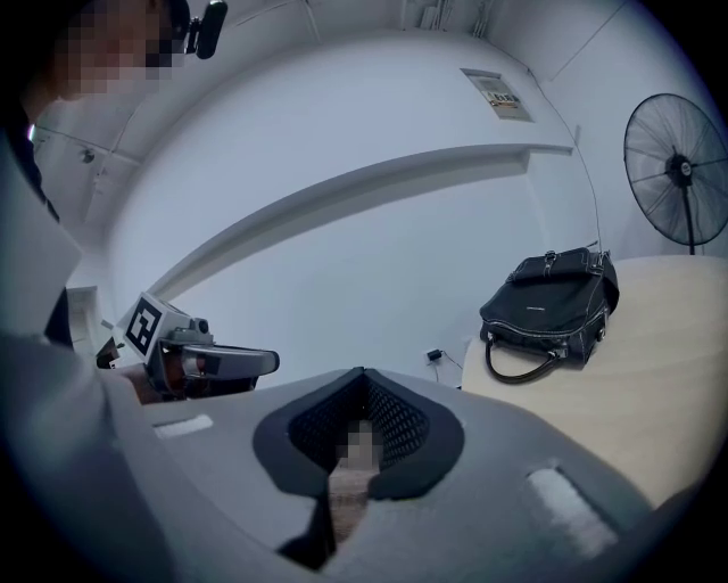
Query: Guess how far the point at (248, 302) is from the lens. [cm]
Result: Around 94.3 centimetres.
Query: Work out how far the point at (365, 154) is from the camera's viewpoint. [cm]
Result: Maybe 71.3 centimetres.
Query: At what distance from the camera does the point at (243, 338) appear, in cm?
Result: I'd estimate 96.8 centimetres.
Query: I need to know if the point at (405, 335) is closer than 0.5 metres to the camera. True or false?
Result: false
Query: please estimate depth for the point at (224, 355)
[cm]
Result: Estimated at 12.6 centimetres.
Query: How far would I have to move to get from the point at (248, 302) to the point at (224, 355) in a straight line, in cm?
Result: About 100.6 centimetres apart.
